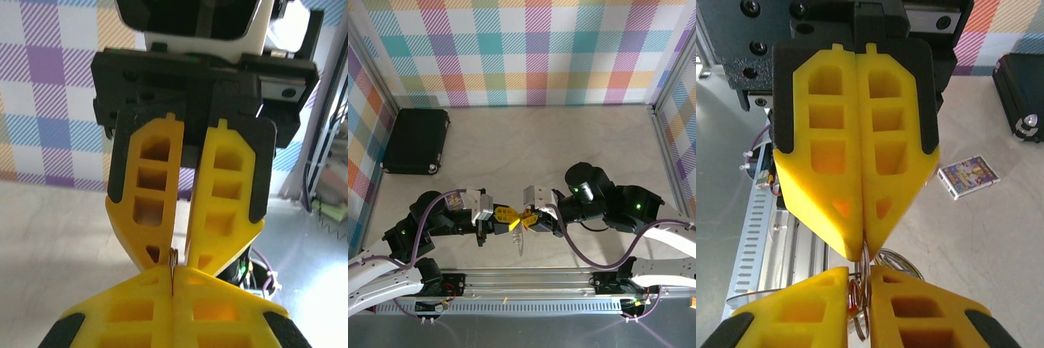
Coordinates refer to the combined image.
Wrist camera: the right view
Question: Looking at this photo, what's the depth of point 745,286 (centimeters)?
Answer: I'd say 38.9 centimeters.

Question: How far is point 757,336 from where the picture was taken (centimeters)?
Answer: Point 757,336 sits about 5.5 centimeters away.

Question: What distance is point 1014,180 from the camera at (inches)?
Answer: Estimated at 20.5 inches.

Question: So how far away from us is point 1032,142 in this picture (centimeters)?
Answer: The depth is 57.4 centimeters.

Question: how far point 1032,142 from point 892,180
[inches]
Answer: Straight line: 23.0 inches.

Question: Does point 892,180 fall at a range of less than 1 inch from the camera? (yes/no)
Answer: No

